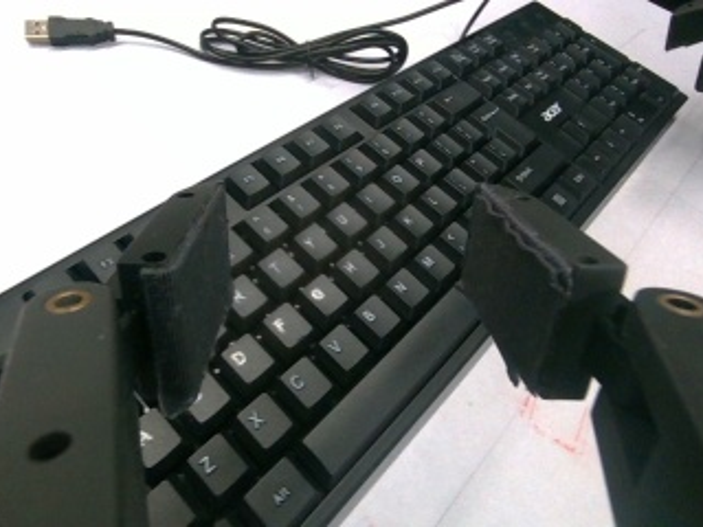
### What distance separates the spot at pixel [282, 220] from the camera?
19.2 centimeters.

### Estimate the distance from the camera to the spot at pixel [383, 220].
20.9 centimeters.

### Which is the closer of the two, the spot at pixel [655, 481] or the spot at pixel [62, 189]?
The spot at pixel [655, 481].

### Is the spot at pixel [284, 479] nearer to the point the photo was taken from than the spot at pixel [631, 361]? Return a boolean.
False

### I want to know how far the spot at pixel [655, 481] is from the spot at pixel [631, 361].
1.7 centimeters.

